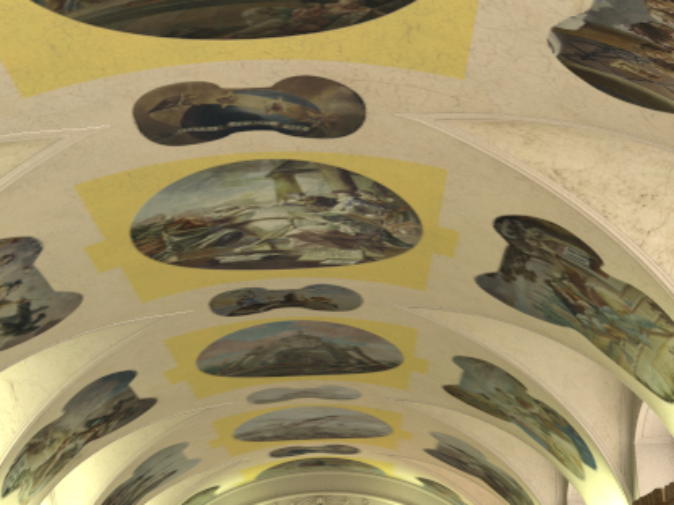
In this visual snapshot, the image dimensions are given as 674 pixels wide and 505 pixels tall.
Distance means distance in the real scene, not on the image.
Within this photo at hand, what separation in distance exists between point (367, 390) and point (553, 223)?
530 inches

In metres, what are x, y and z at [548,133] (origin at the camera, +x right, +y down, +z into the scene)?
(2.18, -1.22, 14.92)

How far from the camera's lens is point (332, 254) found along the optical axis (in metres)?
20.3

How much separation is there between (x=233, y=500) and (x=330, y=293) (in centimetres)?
2031

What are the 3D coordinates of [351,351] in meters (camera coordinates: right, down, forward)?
(0.27, 1.81, 26.25)

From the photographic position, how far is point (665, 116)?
1285cm

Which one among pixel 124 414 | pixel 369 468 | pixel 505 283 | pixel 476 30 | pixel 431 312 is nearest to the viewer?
pixel 476 30

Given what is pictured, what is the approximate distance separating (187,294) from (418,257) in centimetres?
388

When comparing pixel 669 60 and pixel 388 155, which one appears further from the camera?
pixel 388 155

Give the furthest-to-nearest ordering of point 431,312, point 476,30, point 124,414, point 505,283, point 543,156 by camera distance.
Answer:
1. point 124,414
2. point 431,312
3. point 505,283
4. point 543,156
5. point 476,30

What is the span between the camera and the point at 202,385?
27820mm

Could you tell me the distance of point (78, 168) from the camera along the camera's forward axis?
52.1 feet

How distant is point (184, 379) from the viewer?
2684 cm

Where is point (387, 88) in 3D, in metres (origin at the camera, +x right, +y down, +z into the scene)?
(0.50, -1.63, 14.43)

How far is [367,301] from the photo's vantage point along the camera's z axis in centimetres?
2261

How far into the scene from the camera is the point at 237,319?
23.6 meters

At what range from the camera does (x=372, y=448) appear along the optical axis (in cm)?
3711

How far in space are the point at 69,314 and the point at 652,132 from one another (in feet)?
32.9

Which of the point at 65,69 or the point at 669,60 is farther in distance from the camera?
the point at 65,69

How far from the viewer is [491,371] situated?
2467cm

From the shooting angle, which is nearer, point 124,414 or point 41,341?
point 41,341

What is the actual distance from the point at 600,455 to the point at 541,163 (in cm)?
998

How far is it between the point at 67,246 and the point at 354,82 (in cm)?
533
